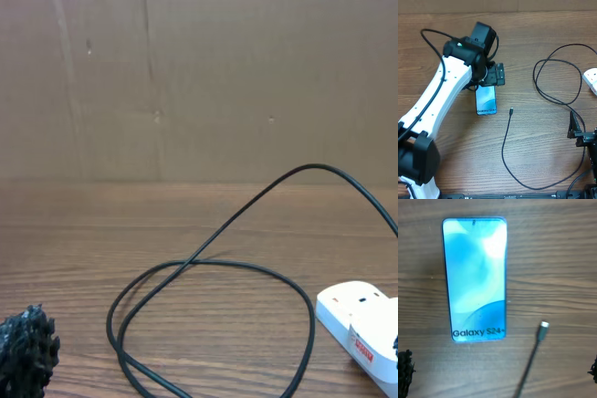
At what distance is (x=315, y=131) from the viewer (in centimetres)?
57.7

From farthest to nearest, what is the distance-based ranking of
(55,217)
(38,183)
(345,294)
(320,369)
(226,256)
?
1. (38,183)
2. (55,217)
3. (226,256)
4. (345,294)
5. (320,369)

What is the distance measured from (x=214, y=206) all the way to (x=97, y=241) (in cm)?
17.8

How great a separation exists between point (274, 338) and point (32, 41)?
0.57 meters

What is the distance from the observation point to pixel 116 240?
0.49m

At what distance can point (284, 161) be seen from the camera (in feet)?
1.99

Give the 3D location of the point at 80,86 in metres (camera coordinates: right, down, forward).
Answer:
(-0.194, -0.185, 0.610)

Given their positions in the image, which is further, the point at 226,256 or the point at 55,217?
the point at 55,217

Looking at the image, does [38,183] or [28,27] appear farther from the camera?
[38,183]

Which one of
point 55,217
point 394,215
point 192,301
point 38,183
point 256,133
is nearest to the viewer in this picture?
point 192,301

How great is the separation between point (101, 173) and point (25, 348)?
0.61m

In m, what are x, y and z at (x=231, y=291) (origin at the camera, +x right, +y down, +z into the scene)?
(0.035, 0.098, 0.379)

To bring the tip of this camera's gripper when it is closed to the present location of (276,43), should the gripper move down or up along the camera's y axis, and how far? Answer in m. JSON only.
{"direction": "up", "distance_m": 0.269}

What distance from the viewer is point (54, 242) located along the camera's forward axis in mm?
490

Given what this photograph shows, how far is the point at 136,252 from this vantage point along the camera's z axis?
45.8cm

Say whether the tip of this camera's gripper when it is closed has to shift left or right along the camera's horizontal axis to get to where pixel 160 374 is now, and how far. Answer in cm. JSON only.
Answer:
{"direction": "left", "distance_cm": 3.9}

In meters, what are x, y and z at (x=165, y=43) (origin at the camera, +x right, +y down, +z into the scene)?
(-0.051, -0.240, 0.558)

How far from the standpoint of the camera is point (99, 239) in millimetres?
492

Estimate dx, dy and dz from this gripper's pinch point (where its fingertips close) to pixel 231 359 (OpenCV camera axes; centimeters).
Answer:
(1.9, 10.1, 20.7)

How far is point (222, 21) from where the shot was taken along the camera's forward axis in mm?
531

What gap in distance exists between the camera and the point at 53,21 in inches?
22.51

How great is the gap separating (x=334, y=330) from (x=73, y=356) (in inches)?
9.00

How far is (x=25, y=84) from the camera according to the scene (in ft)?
2.05

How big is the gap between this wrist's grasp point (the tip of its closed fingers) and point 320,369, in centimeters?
23.5

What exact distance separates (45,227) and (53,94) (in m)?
0.24

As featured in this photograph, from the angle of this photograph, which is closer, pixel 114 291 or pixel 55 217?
pixel 114 291

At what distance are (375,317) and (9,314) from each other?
34.1 cm
